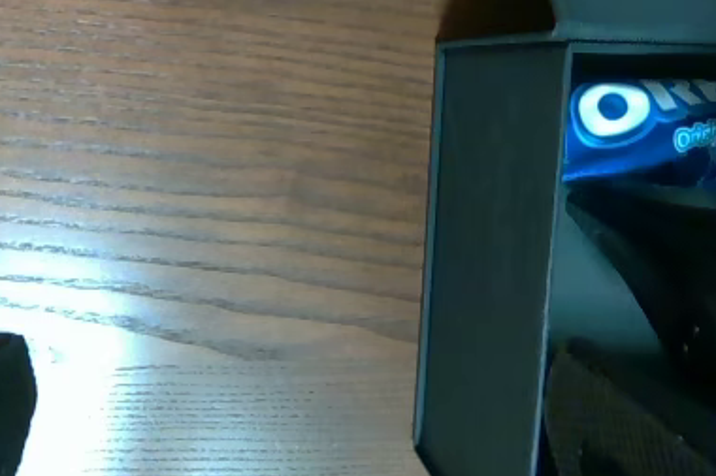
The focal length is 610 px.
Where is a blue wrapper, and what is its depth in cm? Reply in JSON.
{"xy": [654, 128], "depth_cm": 22.5}
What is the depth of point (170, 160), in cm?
23.7
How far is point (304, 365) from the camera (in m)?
0.26
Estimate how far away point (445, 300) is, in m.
0.25
